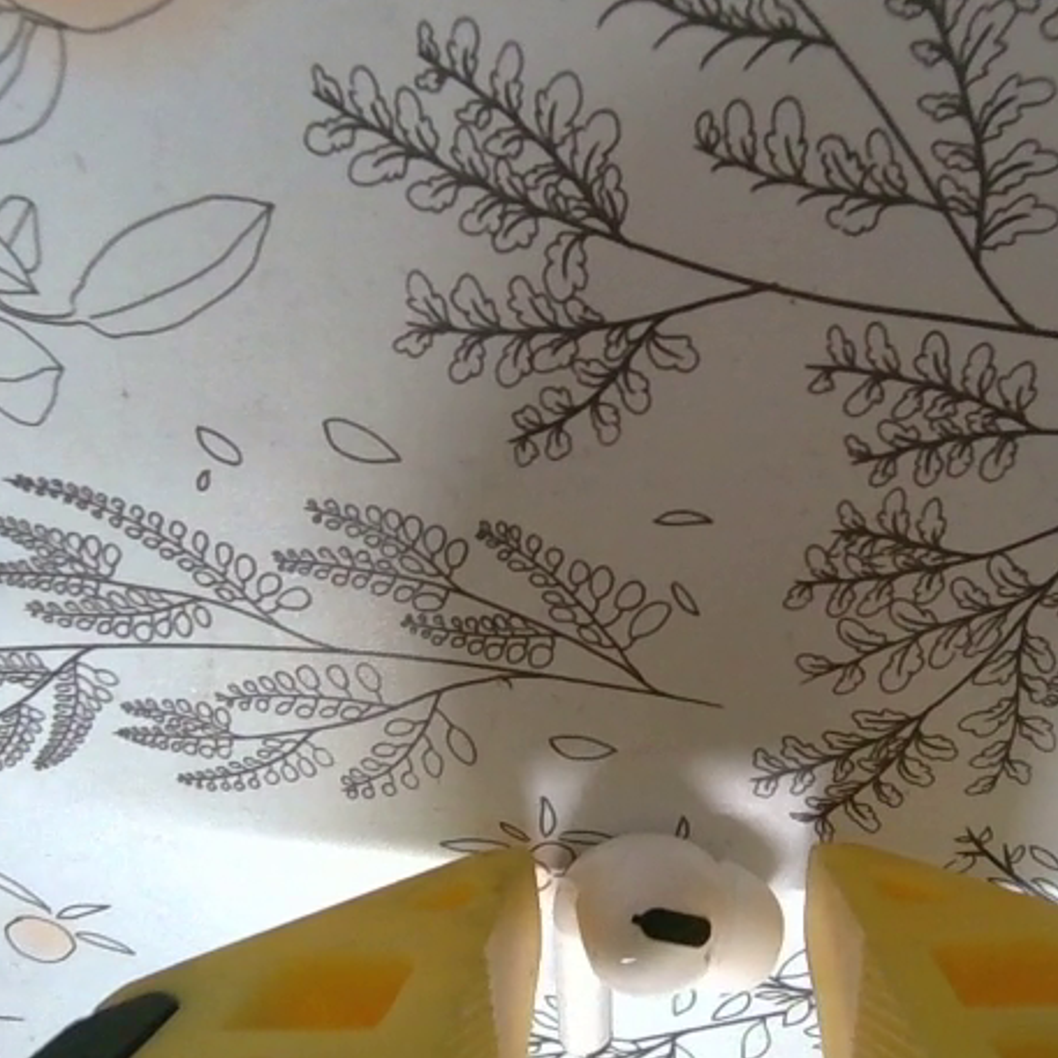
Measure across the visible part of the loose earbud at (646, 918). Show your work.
Real size ≈ 1.6 cm
Edges: (613, 839), (677, 990)
Apparent size = √((677 − 613)² + (990 − 839)²) = 164 px
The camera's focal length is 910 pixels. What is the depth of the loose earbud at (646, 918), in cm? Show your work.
Depth = focal length × real size ÷ apparent size = 910 × 1.6 ÷ 164 = 8.9 cm
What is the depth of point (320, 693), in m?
0.09
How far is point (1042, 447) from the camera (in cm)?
7.6
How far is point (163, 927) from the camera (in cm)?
10.7
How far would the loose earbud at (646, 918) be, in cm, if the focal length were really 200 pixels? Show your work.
Depth = focal length × real size ÷ apparent size = 200 × 1.6 ÷ 164 = 2.0 cm
